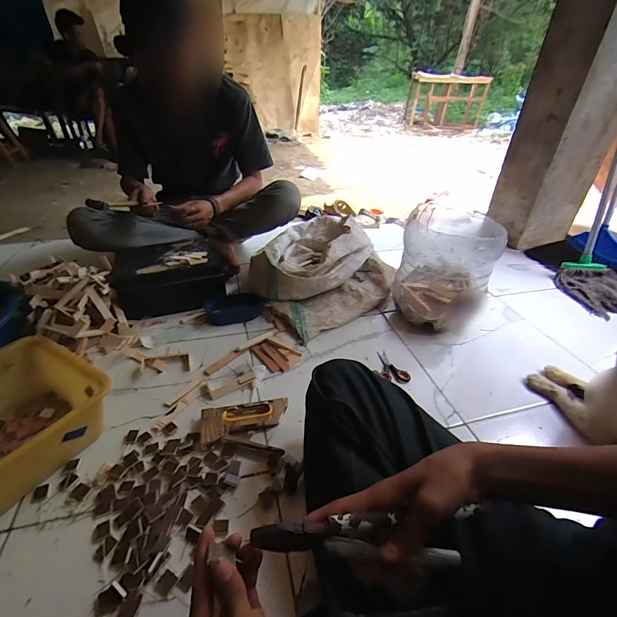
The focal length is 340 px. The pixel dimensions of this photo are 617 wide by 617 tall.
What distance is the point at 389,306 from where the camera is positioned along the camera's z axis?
41.42 inches

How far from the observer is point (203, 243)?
1.032m

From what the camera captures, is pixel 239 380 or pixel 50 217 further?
pixel 50 217

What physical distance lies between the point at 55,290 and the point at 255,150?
737 mm

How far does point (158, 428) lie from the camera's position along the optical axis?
646 millimetres

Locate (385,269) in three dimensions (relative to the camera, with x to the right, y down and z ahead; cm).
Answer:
(24.1, -12.3, 105.6)

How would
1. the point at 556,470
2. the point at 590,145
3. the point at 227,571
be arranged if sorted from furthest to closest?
the point at 590,145 > the point at 556,470 > the point at 227,571

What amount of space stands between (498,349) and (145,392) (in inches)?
33.86

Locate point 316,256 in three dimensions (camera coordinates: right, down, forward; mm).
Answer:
(26, -180, 1184)

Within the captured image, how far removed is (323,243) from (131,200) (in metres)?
0.596

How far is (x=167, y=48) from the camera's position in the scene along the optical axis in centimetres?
88.6

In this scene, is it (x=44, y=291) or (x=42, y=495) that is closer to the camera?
(x=42, y=495)

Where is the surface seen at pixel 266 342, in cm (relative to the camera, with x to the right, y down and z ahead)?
(-10.6, 8.4, 84.7)

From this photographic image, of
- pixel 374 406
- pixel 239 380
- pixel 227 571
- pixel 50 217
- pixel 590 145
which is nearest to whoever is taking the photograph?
pixel 227 571

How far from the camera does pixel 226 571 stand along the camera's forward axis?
27.8 cm

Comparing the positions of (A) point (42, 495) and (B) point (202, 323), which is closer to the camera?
(A) point (42, 495)

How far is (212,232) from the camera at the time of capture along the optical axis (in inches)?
45.16

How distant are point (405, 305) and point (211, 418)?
0.566 m

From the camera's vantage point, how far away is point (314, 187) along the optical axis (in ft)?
7.290

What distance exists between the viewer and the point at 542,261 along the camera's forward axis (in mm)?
1280

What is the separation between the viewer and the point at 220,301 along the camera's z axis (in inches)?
37.52

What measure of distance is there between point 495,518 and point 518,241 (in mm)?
1279

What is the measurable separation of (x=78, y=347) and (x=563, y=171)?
1.628 metres
